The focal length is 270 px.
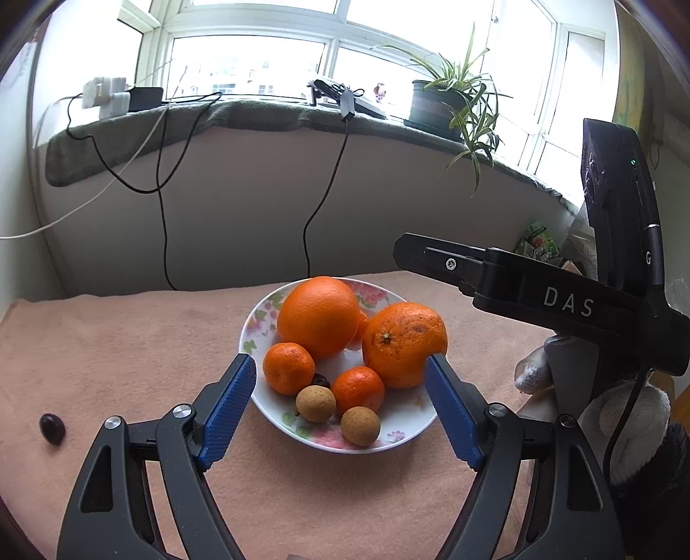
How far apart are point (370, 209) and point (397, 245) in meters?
0.33

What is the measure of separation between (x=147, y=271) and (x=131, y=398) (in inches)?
10.78

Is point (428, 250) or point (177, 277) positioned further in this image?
point (177, 277)

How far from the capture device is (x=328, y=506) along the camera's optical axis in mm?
134

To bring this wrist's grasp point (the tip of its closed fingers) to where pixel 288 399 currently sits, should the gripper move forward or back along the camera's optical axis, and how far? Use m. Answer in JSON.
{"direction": "forward", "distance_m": 0.049}

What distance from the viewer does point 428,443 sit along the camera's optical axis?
0.18 metres

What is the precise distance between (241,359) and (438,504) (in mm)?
178

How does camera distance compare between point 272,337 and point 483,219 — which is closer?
point 272,337

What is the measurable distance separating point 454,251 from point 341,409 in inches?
5.19

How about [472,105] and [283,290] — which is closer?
[283,290]

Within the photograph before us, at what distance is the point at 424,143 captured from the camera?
40.2 cm

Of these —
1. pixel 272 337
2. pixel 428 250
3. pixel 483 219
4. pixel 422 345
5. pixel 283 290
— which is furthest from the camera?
pixel 483 219

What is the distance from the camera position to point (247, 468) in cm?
14.6

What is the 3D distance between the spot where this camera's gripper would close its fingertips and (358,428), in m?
0.06

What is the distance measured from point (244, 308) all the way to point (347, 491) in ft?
0.66

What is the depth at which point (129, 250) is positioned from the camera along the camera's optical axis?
1.055 ft

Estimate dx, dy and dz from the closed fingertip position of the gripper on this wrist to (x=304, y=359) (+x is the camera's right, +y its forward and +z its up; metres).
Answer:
(-0.024, 0.044, -0.015)

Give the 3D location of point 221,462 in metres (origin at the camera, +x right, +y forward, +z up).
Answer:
(-0.084, 0.144, -0.125)

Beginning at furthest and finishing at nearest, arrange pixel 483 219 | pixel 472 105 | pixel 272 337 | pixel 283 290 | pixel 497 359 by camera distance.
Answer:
pixel 483 219
pixel 472 105
pixel 497 359
pixel 283 290
pixel 272 337

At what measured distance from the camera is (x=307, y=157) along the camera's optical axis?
0.35m

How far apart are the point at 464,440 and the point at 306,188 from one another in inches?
15.00

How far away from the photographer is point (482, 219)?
22.62 inches

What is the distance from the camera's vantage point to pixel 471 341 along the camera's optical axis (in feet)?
0.94

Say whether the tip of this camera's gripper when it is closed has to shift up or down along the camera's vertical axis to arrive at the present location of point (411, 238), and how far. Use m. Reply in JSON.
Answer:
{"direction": "up", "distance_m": 0.059}

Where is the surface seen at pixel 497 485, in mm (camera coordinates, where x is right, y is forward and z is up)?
(39, 42, -49)

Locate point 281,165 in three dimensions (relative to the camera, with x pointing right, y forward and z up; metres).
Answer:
(-0.083, 0.345, 0.173)

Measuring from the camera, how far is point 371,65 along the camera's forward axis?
0.88 metres
